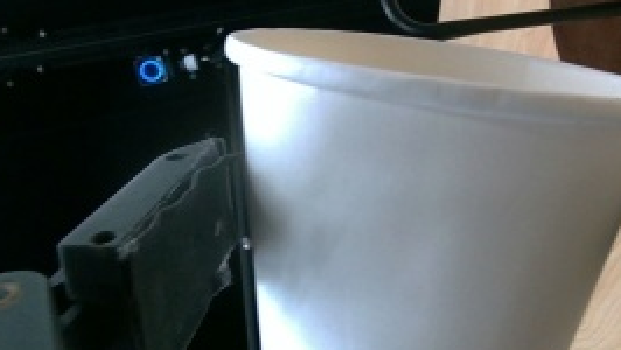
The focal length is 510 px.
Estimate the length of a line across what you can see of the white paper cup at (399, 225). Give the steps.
Actual span ~ 5.3 cm
Endpoints: (253, 225), (617, 225)
Span in pixels = 617 - 253 = 364 px
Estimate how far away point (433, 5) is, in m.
1.449
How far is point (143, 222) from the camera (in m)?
0.064
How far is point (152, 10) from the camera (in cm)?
125.8
